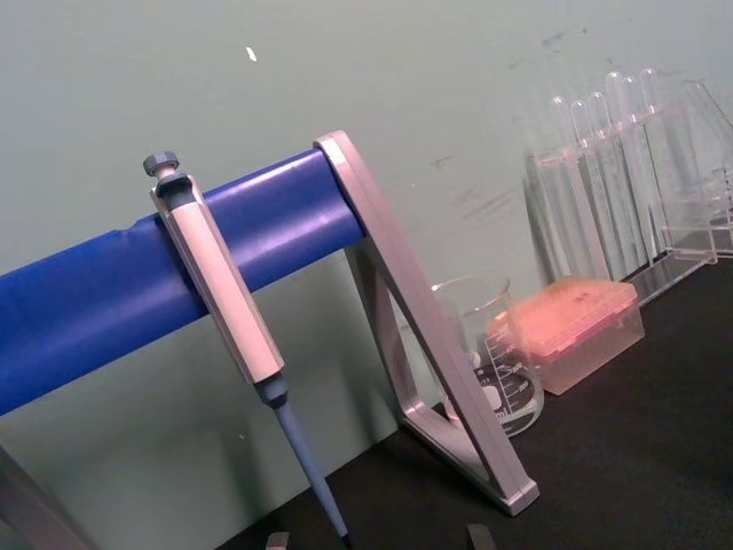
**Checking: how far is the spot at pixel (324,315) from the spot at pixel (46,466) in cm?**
26.8

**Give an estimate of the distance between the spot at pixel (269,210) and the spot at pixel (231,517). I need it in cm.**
33.7

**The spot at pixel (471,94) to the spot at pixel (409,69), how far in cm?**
8.0

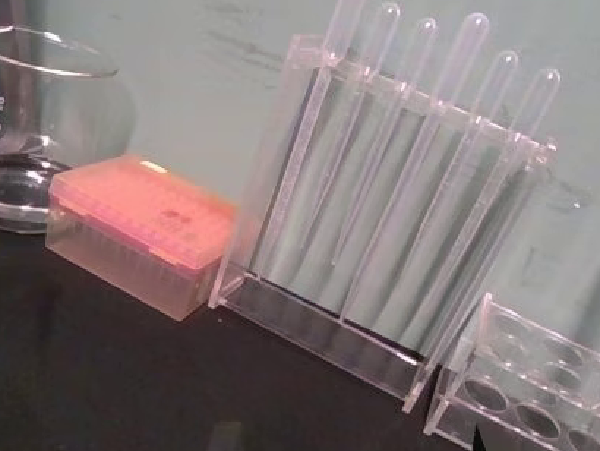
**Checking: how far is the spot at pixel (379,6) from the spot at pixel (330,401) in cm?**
24.7

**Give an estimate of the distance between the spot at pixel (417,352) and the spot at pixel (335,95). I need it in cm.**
19.4

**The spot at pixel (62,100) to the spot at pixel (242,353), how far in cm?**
19.4

